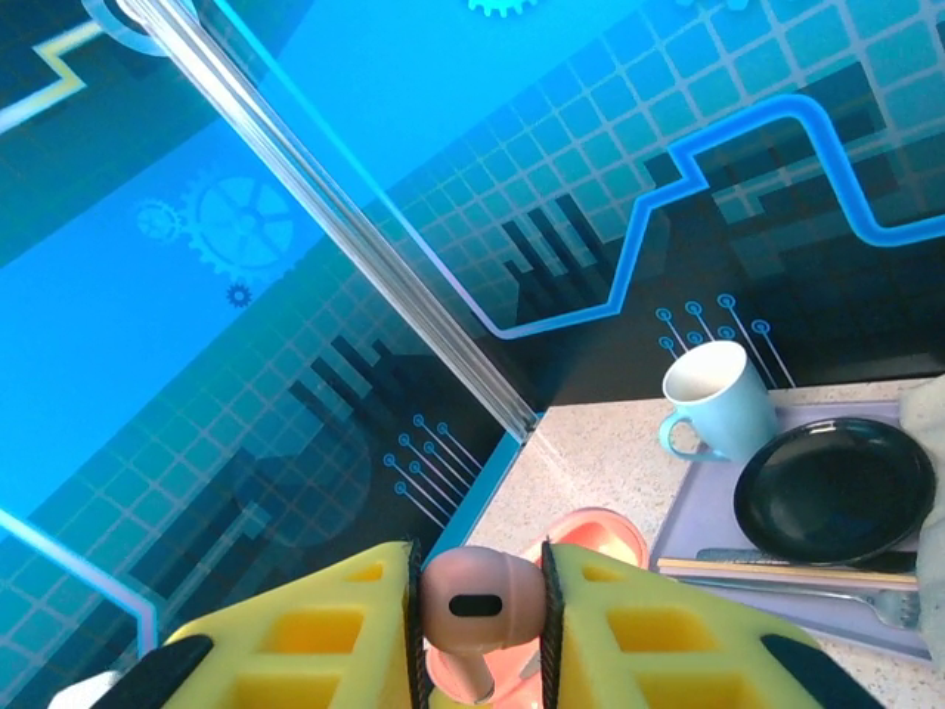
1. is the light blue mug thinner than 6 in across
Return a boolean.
True
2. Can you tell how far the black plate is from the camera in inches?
18.5 in
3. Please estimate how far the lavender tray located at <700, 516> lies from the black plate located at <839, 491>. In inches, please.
4.9 in
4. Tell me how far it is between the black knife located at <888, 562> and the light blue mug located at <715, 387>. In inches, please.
8.1 in
